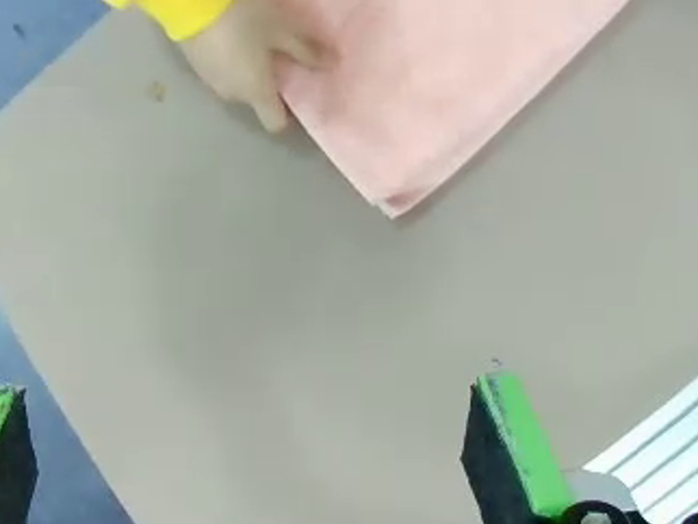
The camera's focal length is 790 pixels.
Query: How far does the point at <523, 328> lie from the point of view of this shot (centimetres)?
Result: Around 64.9 cm.
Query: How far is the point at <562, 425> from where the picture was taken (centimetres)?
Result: Around 64.2 cm.
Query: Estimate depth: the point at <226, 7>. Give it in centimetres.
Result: Around 58.8 cm.
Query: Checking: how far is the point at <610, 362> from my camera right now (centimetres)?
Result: Around 63.6 cm.
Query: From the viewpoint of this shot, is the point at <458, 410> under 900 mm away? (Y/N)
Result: Y.
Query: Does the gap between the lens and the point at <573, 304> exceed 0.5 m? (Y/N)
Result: Y.
